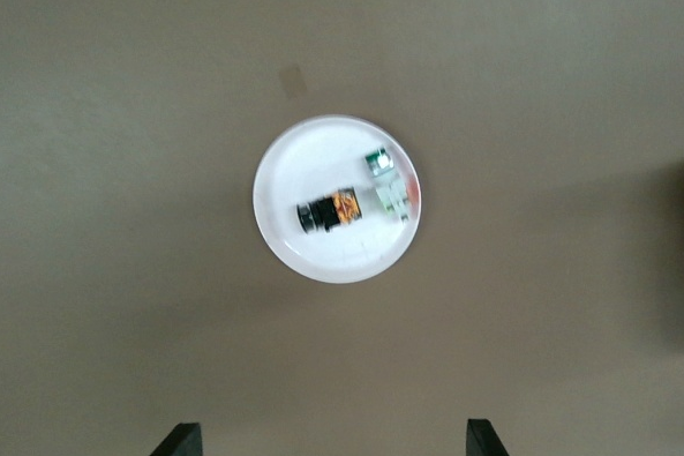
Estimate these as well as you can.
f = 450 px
| the plate located at (314,161) L-R distance from jaws (centimeters) | left: 4.7 |
| hand-cam up/down offset from the gripper axis to the plate located at (314,161) (centimeters) | up: 14.3 |
